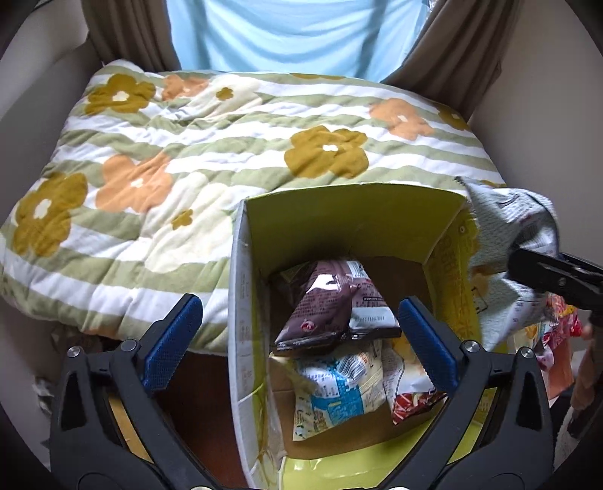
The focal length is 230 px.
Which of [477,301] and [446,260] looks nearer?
[477,301]

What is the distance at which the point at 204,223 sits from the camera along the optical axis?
1.630 feet

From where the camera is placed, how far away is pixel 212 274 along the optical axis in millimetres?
428

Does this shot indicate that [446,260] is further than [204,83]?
No

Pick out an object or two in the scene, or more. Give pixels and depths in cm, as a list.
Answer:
- flowered quilt (188, 150): 61.1 cm
- open yellow box (350, 222): 23.9 cm

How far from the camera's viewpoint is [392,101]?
0.834 m

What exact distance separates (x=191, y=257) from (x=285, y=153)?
0.380 meters

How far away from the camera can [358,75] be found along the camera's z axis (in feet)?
3.648

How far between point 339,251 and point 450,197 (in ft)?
0.483

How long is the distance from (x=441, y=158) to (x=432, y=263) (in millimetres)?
646

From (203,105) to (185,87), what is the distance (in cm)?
20.0

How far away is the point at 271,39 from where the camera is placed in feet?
2.925

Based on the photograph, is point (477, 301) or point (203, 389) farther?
point (203, 389)

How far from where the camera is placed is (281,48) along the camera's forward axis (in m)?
0.941

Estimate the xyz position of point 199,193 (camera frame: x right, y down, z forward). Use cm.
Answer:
(-25.3, -9.5, 53.6)

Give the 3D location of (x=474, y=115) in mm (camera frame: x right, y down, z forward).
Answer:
(1021, -683, 957)

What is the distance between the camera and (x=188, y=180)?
0.549 meters

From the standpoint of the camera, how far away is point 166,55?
30.17 inches
